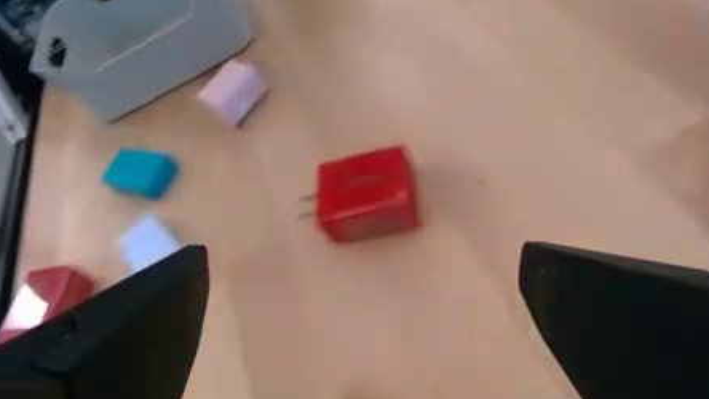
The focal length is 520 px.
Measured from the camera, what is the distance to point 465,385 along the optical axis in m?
0.25

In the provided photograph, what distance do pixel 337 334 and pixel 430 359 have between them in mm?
53

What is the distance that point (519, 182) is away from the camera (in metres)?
0.29

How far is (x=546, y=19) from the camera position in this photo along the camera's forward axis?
356 millimetres

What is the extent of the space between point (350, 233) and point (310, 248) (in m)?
0.03

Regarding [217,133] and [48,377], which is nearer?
[48,377]

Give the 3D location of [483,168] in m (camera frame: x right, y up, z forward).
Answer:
(0.075, 0.019, 0.309)

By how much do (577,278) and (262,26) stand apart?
458 mm

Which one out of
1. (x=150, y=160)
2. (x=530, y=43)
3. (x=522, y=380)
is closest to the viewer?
(x=522, y=380)

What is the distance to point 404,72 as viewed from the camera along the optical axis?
379 mm

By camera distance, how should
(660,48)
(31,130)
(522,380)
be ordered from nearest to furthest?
(522,380) → (660,48) → (31,130)

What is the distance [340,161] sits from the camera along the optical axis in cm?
31.6

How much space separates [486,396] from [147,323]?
19.9cm

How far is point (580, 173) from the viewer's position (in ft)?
0.93

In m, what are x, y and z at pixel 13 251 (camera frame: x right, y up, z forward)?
(-0.304, -0.047, 0.443)

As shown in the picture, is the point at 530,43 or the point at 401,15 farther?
the point at 401,15

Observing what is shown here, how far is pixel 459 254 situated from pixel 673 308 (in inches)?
8.39

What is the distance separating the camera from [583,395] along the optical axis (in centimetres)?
9.1

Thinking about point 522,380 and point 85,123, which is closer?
point 522,380

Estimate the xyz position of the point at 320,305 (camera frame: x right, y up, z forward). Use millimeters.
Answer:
(-20, -60, 297)

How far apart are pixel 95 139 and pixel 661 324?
0.52 m

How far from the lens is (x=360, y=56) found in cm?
40.9

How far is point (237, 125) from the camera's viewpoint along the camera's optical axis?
419 mm
